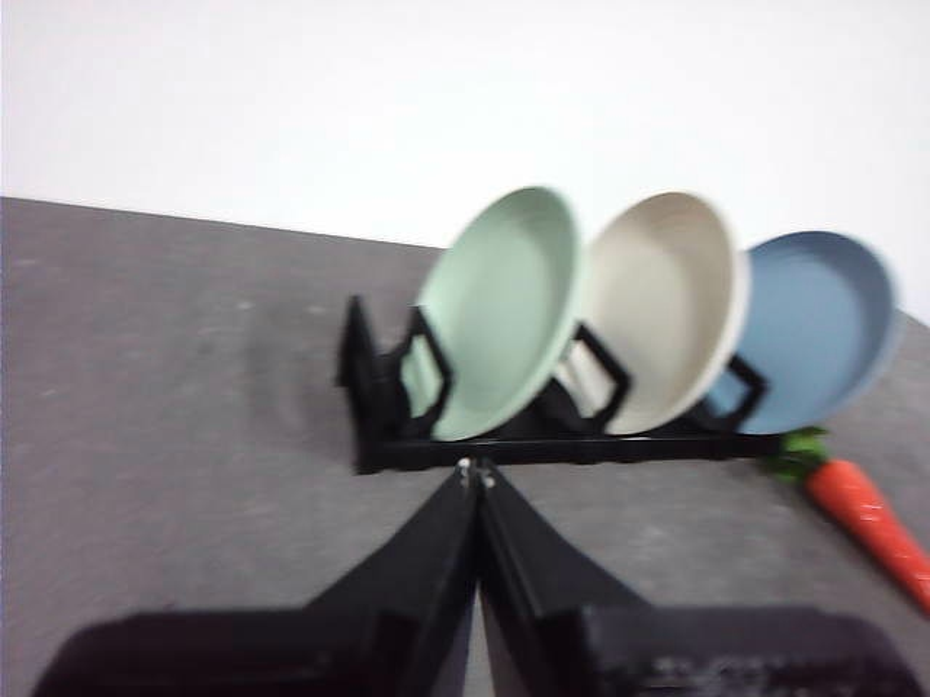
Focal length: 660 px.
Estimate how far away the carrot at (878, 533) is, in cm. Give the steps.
Physical span ≈ 3.3 cm
Edges: (866, 546), (896, 516)
Span in the image = √((896 - 866)² + (546 - 516)²) = 42 px
Depth = focal length × physical span / span in the image = 660 × 3.3 / 42 = 51.9 cm
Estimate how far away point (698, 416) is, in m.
0.598
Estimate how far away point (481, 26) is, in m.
0.728
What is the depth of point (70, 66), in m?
0.633
